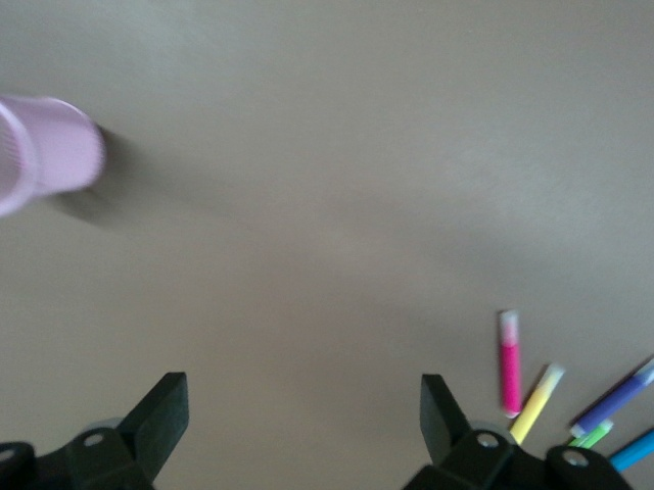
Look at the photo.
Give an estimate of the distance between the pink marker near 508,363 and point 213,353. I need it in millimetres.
324 millimetres.
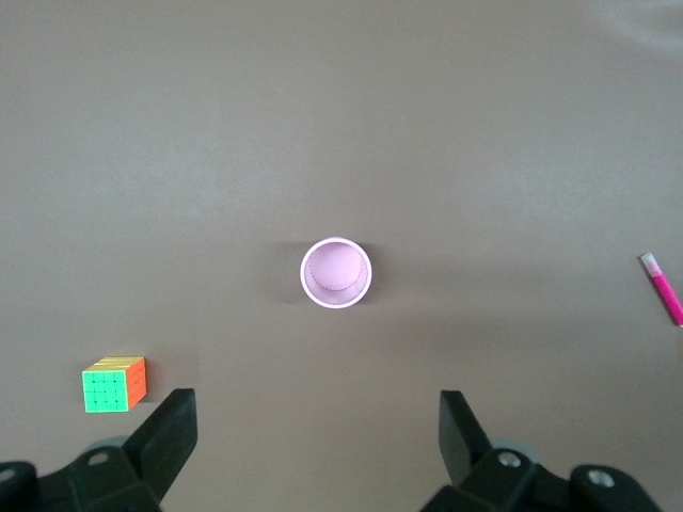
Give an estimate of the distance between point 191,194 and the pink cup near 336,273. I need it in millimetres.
241 millimetres.
